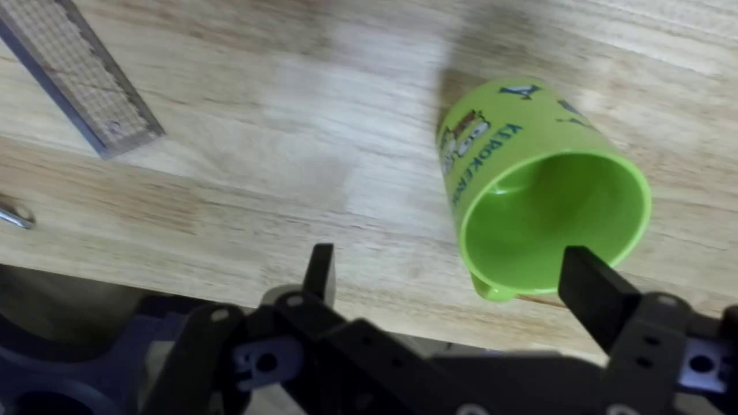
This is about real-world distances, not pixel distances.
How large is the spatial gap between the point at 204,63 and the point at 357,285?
200 mm

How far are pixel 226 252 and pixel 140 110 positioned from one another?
120mm

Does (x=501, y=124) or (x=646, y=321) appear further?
(x=501, y=124)

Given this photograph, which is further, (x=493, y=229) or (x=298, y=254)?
(x=298, y=254)

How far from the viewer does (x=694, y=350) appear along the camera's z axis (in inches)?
4.45

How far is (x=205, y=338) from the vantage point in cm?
9.9

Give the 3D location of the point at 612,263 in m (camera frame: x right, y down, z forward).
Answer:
(0.117, 0.026, 0.206)

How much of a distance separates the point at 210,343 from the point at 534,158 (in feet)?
0.45

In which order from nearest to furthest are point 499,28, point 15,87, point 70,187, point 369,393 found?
point 369,393 < point 499,28 < point 15,87 < point 70,187

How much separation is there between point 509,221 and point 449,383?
0.20 m

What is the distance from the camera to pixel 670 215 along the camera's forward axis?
307 millimetres

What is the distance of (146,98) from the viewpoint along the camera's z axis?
0.842 feet

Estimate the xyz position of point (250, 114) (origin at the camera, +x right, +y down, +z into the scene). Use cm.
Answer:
(-7.5, -5.9, 26.2)

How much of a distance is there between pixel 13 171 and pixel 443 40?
29.5 centimetres

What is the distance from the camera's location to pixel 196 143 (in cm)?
27.4

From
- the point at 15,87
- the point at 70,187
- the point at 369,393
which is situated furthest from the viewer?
the point at 70,187

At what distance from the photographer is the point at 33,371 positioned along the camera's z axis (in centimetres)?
107.4

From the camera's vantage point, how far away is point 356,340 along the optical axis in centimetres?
9.2

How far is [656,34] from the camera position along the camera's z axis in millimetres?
235

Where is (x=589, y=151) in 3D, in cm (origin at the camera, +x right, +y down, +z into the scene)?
(8.7, -2.3, 17.0)

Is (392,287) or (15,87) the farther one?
(392,287)

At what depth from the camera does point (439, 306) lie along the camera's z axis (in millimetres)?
365

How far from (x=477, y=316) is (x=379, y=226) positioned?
132 mm
